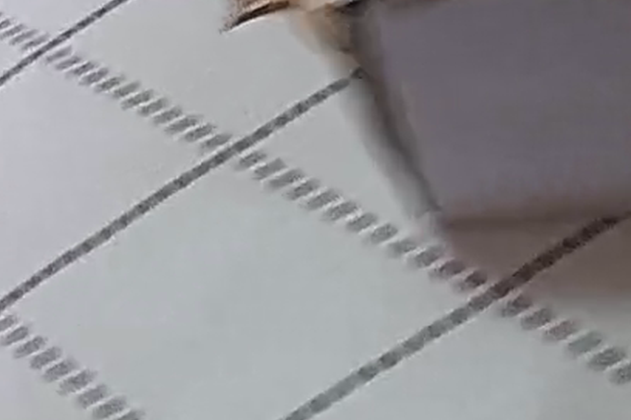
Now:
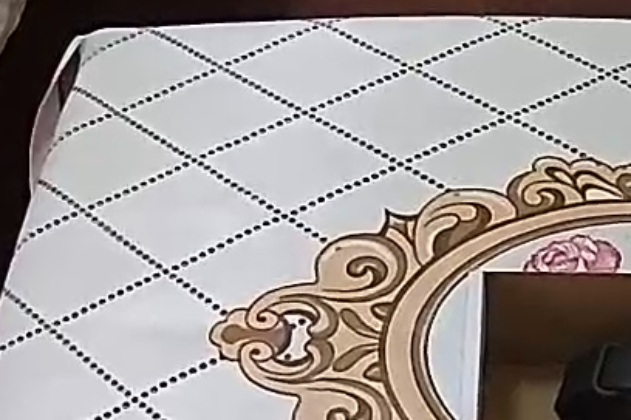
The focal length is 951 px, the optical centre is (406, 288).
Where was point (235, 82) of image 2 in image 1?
out of view
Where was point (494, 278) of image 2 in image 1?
out of view
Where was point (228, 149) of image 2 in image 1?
out of view
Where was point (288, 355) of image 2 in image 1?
out of view
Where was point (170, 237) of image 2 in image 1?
out of view
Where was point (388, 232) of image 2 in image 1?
out of view
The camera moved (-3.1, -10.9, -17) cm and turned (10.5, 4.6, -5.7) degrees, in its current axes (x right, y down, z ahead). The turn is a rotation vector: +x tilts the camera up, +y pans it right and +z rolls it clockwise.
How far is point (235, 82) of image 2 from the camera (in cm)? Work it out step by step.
Same point in image 1: out of view, so can't triangulate
Depth by eye ≈ 50.7 cm
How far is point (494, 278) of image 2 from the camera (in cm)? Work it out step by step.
Same point in image 1: out of view, so can't triangulate
Depth by eye ≈ 35.4 cm
